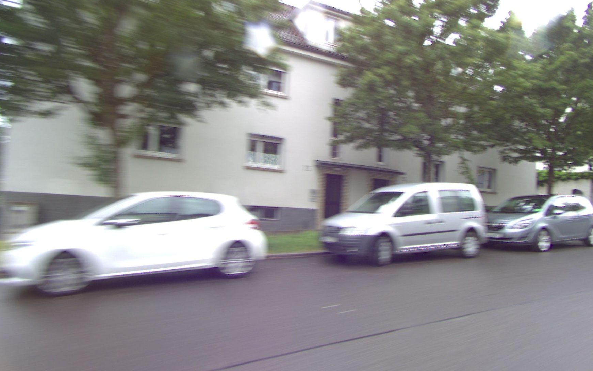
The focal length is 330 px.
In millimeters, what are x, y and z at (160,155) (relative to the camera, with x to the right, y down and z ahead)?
(-4582, -987, 11167)

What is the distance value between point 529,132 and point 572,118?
1583 mm

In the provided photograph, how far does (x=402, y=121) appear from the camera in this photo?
10.2m

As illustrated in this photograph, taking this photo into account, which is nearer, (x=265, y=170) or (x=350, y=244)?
(x=350, y=244)

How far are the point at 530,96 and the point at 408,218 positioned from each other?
873 centimetres

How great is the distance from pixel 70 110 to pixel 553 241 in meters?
15.5

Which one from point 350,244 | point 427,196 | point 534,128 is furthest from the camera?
point 534,128

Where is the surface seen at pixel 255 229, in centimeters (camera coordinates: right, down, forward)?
(-77, 78, 617)

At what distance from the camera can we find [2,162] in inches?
428

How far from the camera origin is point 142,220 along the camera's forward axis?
530cm

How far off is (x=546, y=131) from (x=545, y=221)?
7.09m

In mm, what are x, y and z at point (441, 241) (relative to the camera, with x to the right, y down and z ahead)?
(3415, 1276, 8005)

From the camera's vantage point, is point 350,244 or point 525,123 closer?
point 350,244

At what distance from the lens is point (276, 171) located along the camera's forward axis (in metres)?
13.0

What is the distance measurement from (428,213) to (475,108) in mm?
7218

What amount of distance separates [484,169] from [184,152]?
51.2 feet

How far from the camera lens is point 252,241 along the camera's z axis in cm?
599

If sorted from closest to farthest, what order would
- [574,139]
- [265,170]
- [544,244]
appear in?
[544,244], [265,170], [574,139]

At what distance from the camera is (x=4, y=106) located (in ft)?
21.7

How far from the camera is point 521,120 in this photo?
1564 cm

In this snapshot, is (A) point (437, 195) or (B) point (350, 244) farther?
(A) point (437, 195)

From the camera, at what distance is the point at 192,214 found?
5.59 m

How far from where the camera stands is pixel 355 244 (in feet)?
23.3
